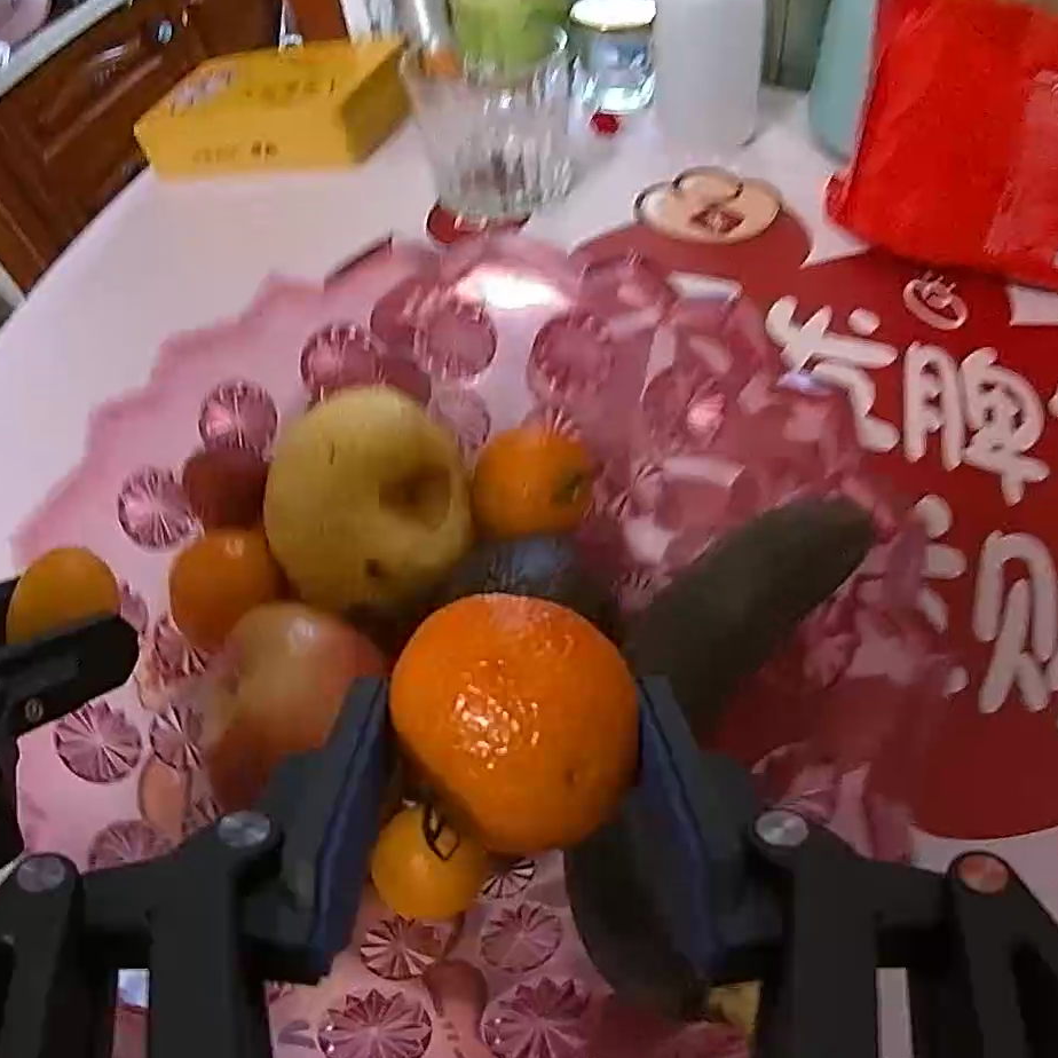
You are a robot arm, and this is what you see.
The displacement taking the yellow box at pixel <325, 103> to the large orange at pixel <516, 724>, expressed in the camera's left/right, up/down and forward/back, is 11 cm to the right, 27 cm down and 25 cm back.
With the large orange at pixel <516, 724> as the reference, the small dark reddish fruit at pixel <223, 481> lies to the left in the picture.
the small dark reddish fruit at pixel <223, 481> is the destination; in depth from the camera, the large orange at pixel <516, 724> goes farther
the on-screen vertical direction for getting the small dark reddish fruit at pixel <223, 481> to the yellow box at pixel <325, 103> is up
